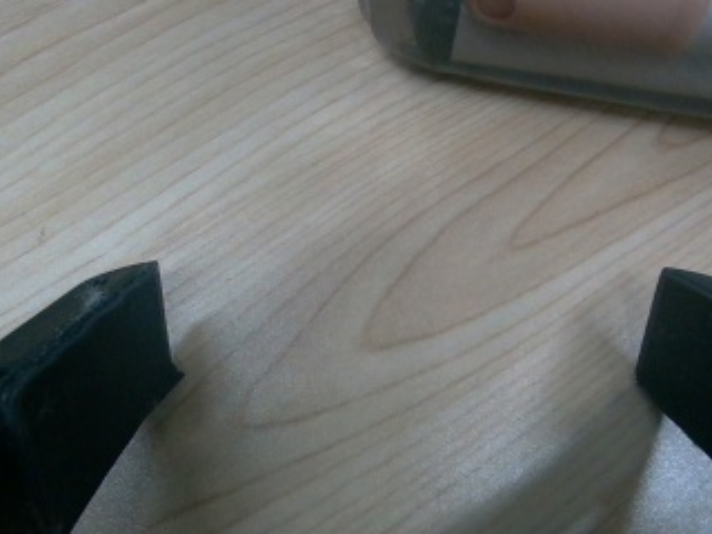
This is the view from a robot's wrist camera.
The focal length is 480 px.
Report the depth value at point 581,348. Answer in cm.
10.0 cm.
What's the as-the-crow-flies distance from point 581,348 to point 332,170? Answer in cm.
6.9 cm.
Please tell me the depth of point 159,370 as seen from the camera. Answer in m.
0.081 m.
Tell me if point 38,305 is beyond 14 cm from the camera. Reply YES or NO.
NO.
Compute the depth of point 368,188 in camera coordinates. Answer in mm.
116 mm.
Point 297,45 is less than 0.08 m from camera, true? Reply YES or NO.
NO.
